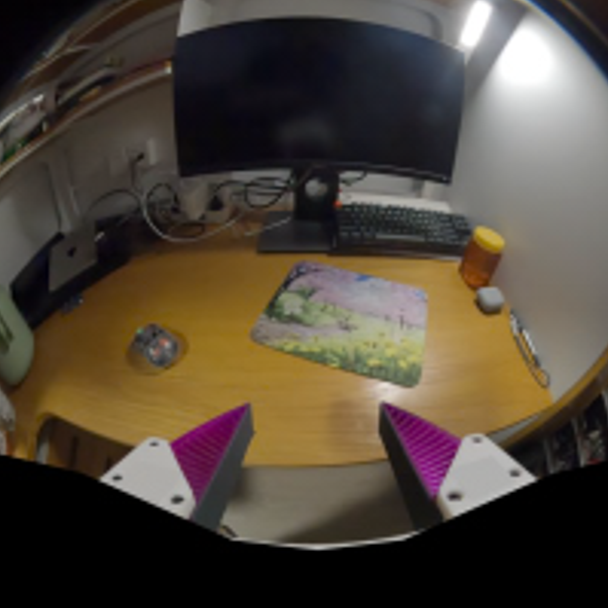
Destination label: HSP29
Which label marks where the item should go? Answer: HSP29
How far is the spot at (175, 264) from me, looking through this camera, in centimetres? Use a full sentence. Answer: Seen from the camera, the spot at (175, 264) lies at a depth of 54.2 centimetres.
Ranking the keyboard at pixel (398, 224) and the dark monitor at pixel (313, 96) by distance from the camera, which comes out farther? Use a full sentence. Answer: For the keyboard at pixel (398, 224) versus the dark monitor at pixel (313, 96), the deeper object is the keyboard.
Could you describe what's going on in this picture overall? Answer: A gripper with two magenta-lined fingers reaches toward a desk set against a wall. On the desk are a large switched-off screen, a black keyboard, a printed mat, an orange container with a yellow lid and a few small items. Cables are tangled behind the screen, and a bright light shines at the upper right.
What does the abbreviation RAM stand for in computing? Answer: Random access memory
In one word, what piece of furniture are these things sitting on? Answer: Desk
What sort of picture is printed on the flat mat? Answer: It shows a landscape with pink blossoms, green grass and yellow flowers.
